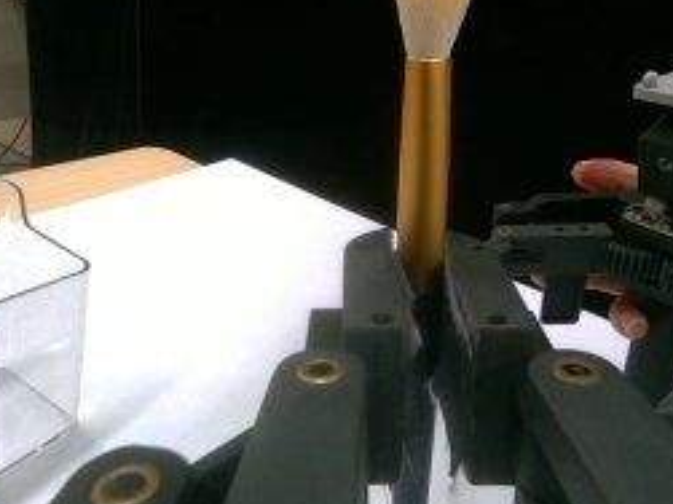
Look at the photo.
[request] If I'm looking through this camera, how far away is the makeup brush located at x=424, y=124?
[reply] It's 3.6 inches away.
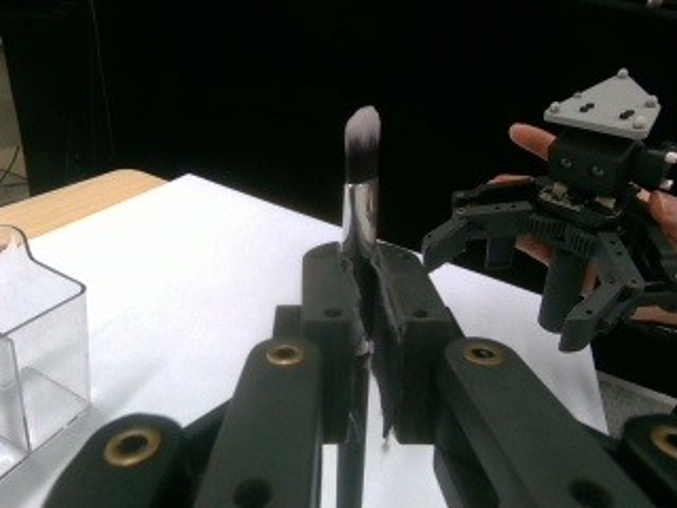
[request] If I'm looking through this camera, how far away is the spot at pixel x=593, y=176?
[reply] It's 10.6 inches away.
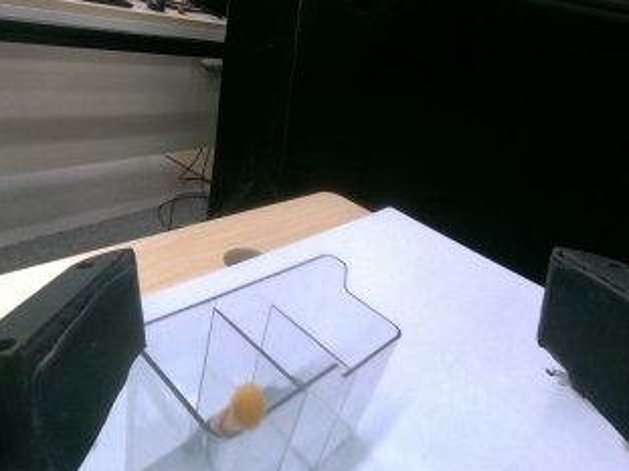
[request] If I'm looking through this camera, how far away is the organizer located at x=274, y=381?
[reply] It's 7.1 inches away.
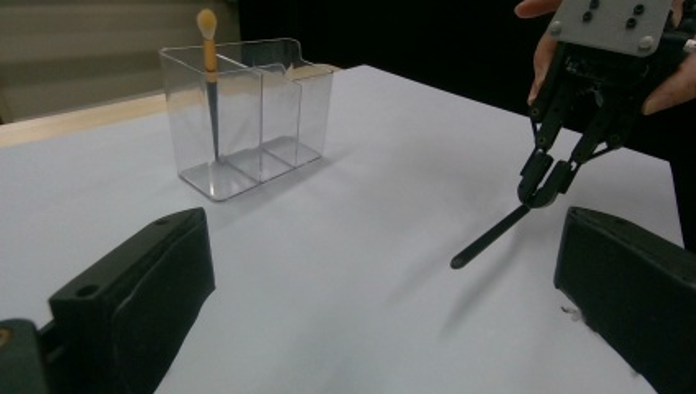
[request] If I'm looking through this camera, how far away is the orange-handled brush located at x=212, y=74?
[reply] It's 8.7 inches away.
